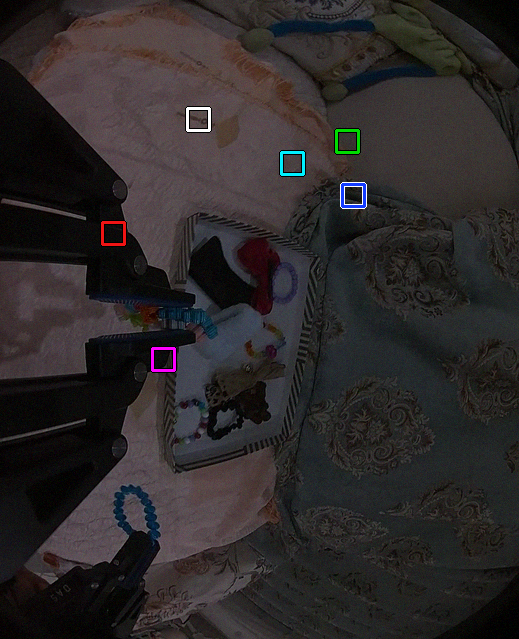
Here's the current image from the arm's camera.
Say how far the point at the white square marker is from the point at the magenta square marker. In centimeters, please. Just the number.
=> 33.3
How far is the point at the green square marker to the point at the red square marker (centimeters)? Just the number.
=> 65.3
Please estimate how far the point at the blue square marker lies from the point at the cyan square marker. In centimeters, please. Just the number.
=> 12.8
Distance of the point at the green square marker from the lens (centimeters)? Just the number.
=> 46.6
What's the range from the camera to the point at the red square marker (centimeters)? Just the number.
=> 6.4
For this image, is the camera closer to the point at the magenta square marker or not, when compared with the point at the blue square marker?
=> Yes.
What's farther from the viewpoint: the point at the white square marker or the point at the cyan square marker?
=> point at the cyan square marker
